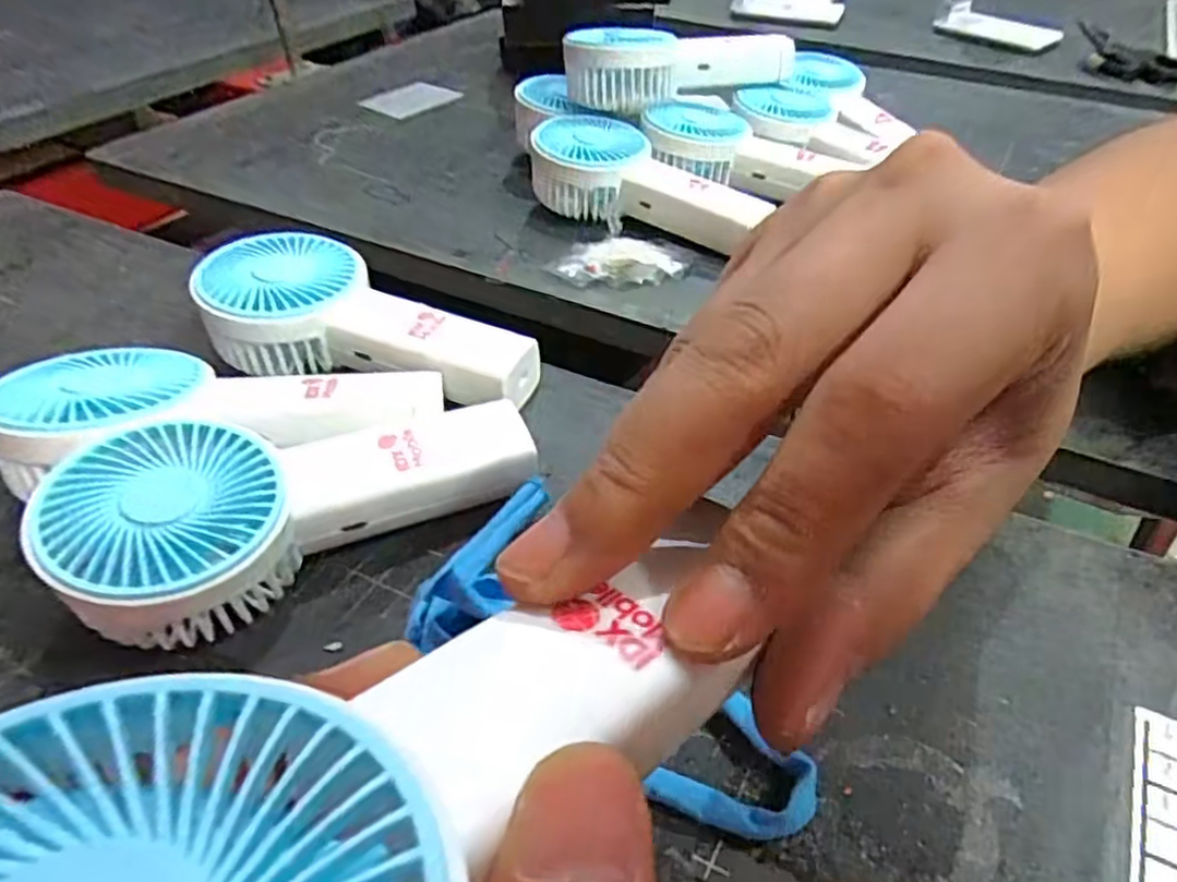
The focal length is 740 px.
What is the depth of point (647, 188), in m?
0.381
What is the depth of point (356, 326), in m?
0.283
